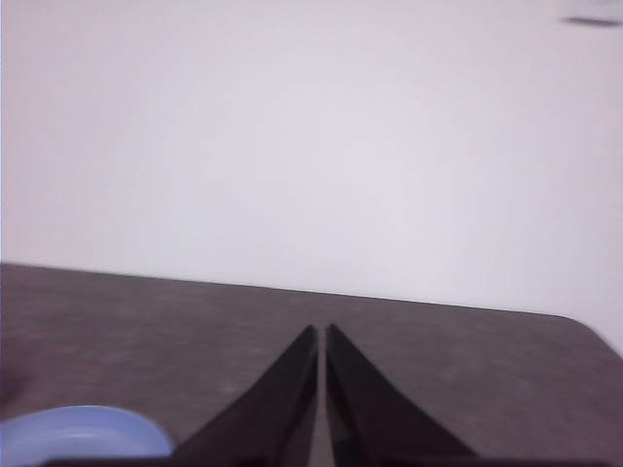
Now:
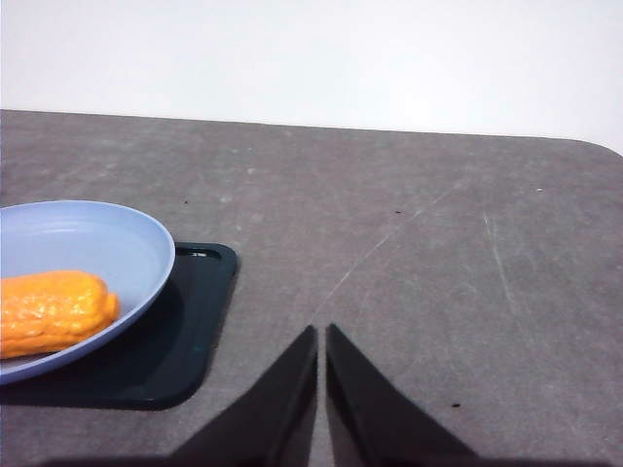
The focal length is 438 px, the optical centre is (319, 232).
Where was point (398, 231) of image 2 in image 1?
hidden
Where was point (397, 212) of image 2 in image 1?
hidden
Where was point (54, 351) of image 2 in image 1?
out of view
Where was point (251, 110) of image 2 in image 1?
[262, 275]
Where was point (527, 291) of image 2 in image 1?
out of view
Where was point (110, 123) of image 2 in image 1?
[133, 285]
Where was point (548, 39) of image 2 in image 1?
[530, 230]
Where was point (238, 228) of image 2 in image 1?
hidden
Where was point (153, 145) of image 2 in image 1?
[169, 315]
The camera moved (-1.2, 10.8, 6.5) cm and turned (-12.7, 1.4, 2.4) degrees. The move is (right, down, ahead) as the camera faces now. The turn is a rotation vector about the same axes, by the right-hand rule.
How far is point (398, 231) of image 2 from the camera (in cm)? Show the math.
Same point in image 1: hidden, so can't triangulate
Estimated depth ≈ 44.1 cm
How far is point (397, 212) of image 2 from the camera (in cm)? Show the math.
Same point in image 1: hidden, so can't triangulate
Estimated depth ≈ 47.7 cm
